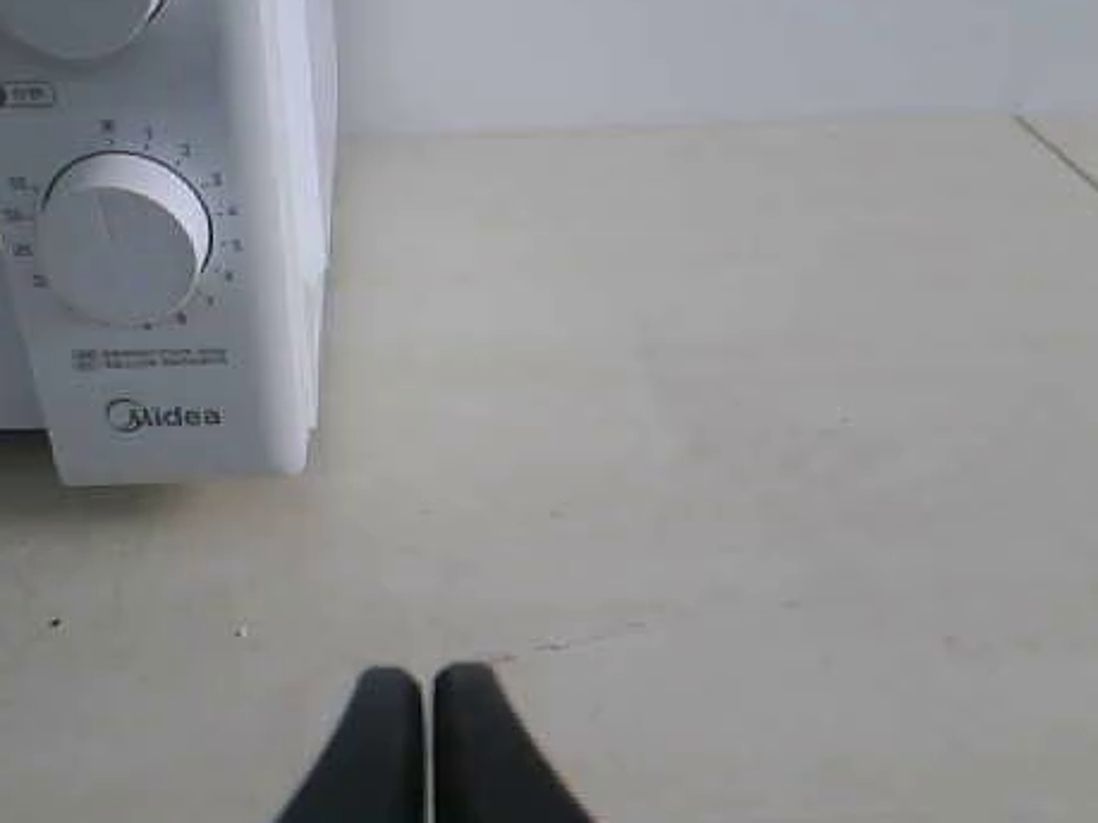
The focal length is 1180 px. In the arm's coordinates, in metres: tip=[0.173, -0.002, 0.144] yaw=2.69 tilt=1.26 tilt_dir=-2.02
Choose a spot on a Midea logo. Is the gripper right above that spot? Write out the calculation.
Midea logo: at (163, 417)
Spot straight below the gripper: below the image
Gap right in the image ~ -0.081 m
Gap up in the image ~ 0.222 m
Image right, in the arm's axes = (cos(yaw), sin(yaw)) = (cos(2.69), sin(2.69)) = (-0.900, 0.436)
Image up, in the arm's axes = (-sin(yaw), cos(yaw)) = (-0.436, -0.900)
Move = gap right * image right + gap up * image up = -0.081 * (-0.900, 0.436) + 0.222 * (-0.436, -0.900) = (-0.024, -0.235) m
New position = tip + move = (0.173, -0.002) + (-0.024, -0.235) = (0.149, -0.237) m
Length of the move = sqrt((-0.024)**2 + (-0.235)**2) = 0.236 m
Lined up (within 0.02 m)? 0.236 >= 0.02, so no
